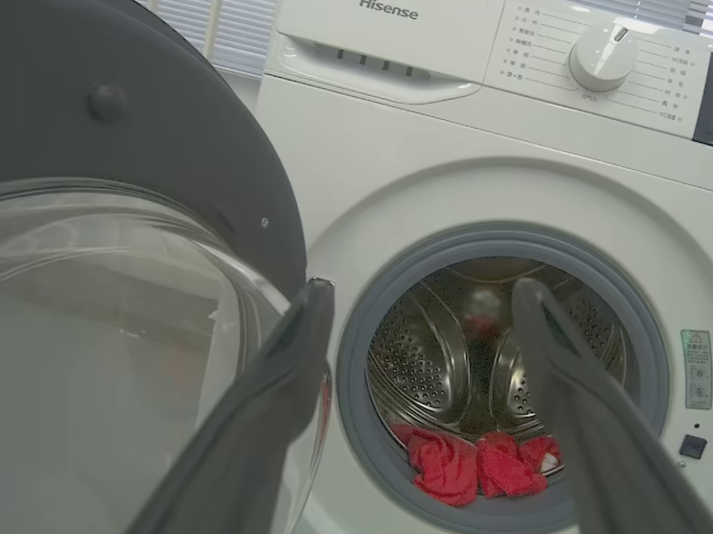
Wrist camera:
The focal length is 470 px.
* **width (the white dial @ [602, 59]):** 62mm.
* **the white dial @ [602, 59] camera distance:** 400mm.
